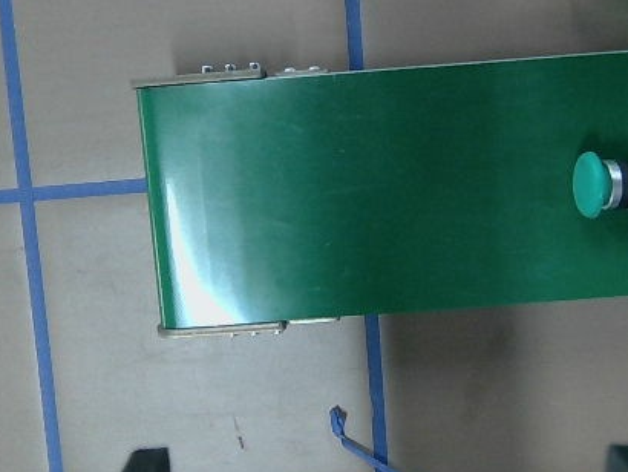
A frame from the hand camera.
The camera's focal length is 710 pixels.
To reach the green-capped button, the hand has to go right.
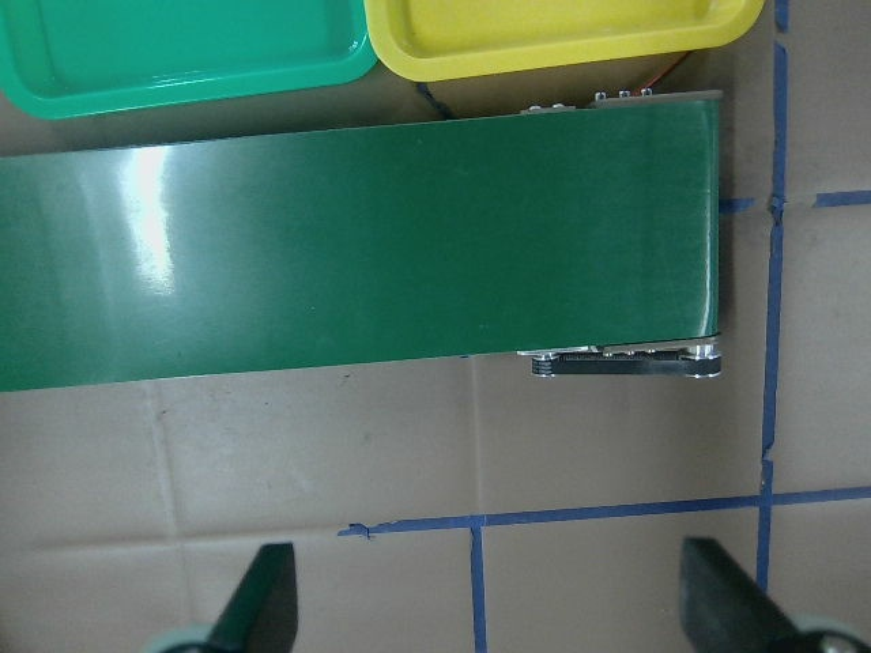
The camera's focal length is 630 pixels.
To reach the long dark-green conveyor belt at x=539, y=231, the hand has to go right.
